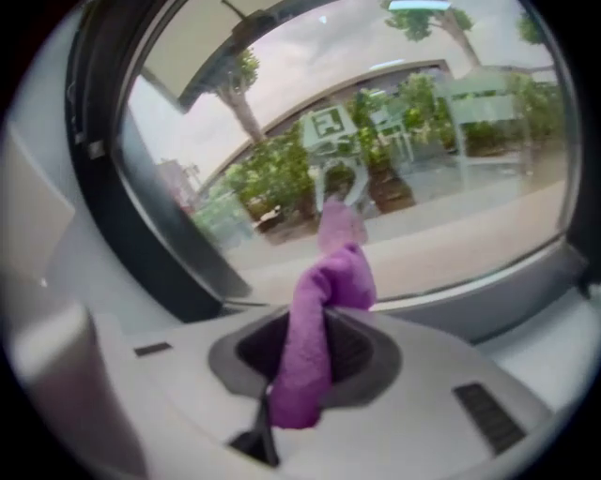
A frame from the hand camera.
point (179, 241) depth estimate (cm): 35
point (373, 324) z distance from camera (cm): 7
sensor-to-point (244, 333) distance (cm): 6
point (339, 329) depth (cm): 8
